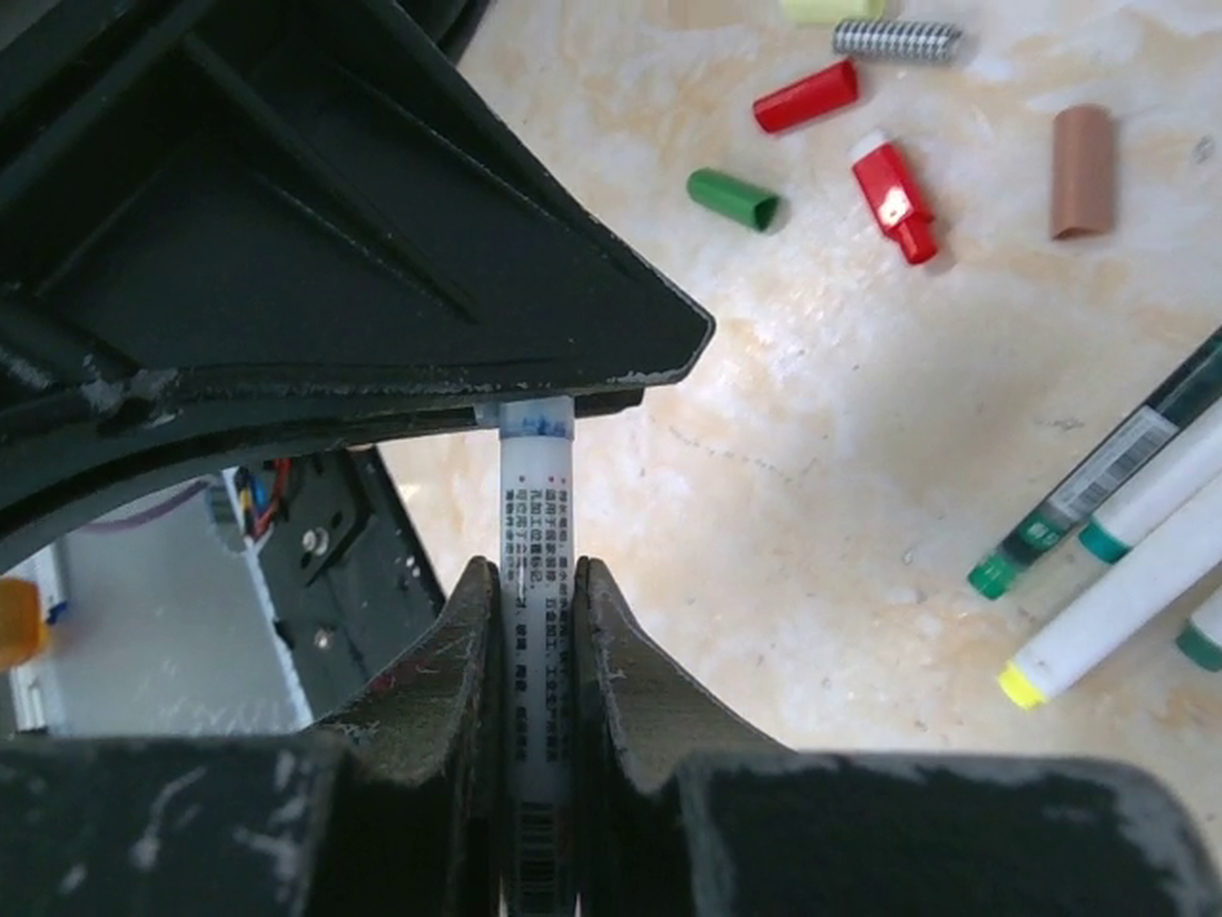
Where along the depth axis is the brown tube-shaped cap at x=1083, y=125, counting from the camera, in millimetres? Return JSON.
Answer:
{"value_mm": 198}
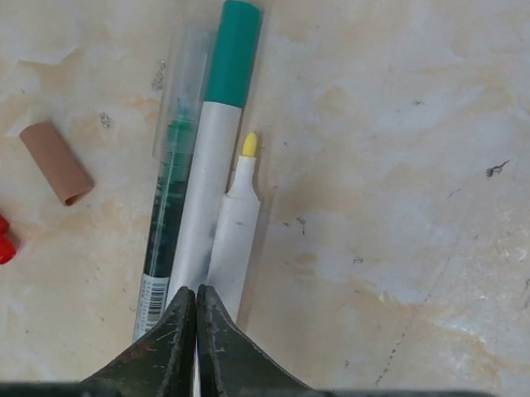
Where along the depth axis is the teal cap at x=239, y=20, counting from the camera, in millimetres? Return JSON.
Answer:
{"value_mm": 138}
